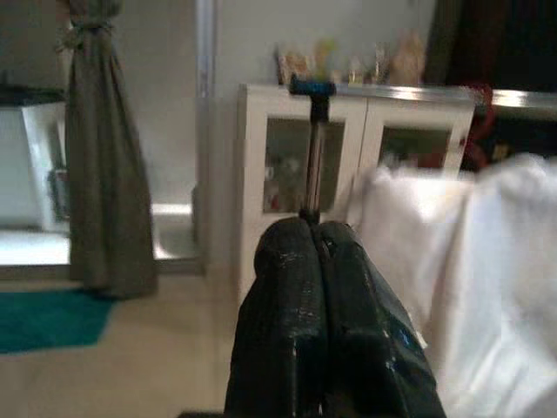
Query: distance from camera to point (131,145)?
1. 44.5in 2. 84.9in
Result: 1.
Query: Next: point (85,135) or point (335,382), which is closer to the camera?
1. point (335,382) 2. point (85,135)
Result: 1.
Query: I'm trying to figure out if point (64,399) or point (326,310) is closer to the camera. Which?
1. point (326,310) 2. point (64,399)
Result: 1.
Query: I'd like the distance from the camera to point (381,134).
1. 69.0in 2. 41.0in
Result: 2.
